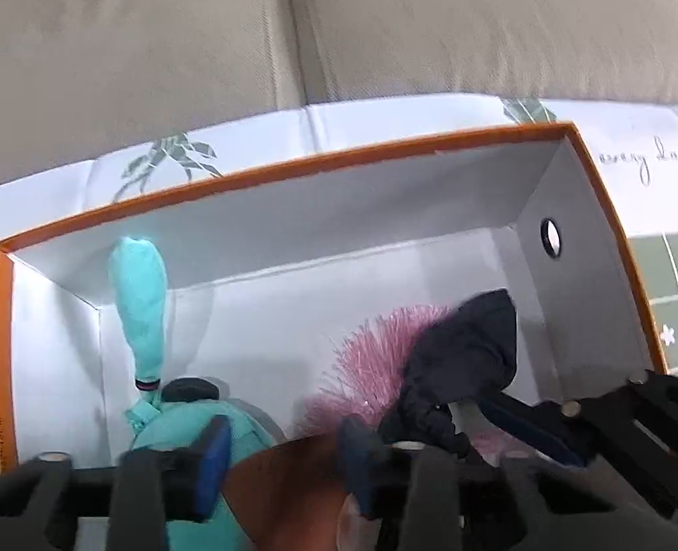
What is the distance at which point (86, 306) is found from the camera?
0.281 meters

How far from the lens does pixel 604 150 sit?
33.2cm

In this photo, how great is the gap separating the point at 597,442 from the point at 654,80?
0.392m

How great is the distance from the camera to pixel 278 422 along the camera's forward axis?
10.89 inches

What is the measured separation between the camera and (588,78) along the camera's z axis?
0.368 m

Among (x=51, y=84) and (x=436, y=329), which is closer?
(x=436, y=329)

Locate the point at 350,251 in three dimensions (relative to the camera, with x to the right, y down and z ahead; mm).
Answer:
(7, -14, 305)

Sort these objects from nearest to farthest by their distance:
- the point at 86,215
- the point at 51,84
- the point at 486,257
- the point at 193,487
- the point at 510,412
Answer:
1. the point at 193,487
2. the point at 510,412
3. the point at 86,215
4. the point at 486,257
5. the point at 51,84

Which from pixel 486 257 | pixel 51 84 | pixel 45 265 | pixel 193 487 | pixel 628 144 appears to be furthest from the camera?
pixel 51 84

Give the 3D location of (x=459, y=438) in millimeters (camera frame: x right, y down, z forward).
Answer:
(62, 81, 238)

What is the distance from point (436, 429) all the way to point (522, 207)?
141 mm

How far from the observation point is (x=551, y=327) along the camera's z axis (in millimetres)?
281

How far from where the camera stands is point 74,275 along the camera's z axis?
9.73 inches

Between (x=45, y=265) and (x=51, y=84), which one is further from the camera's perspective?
(x=51, y=84)

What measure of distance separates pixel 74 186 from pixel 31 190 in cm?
4.3

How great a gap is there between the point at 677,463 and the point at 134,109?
41.1 centimetres

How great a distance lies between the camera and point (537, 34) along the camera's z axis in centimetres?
37.5

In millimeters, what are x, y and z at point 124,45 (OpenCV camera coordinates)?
(-188, -213, 386)

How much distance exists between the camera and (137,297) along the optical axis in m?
0.235

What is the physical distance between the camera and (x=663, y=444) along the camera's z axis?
124 millimetres

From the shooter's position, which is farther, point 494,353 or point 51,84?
point 51,84

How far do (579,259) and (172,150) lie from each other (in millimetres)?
287
